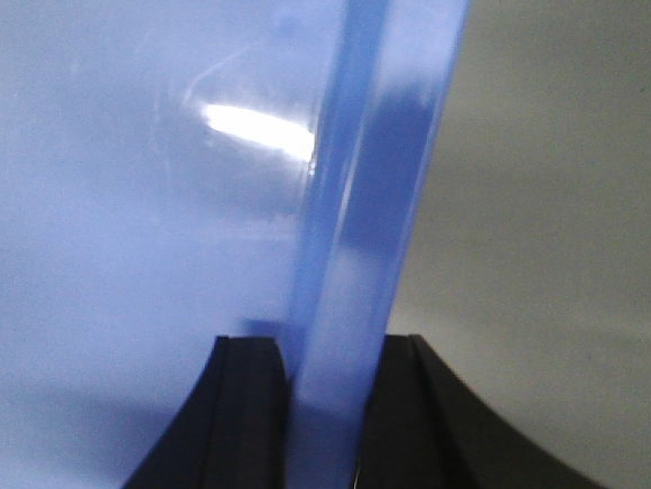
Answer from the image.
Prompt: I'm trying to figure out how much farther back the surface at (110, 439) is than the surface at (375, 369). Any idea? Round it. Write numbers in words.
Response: six centimetres

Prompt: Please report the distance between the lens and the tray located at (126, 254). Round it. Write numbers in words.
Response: fourteen centimetres

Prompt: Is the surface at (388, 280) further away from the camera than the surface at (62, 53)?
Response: no

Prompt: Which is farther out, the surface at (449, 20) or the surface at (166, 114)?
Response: the surface at (166, 114)

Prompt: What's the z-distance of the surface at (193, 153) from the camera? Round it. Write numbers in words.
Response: fourteen centimetres

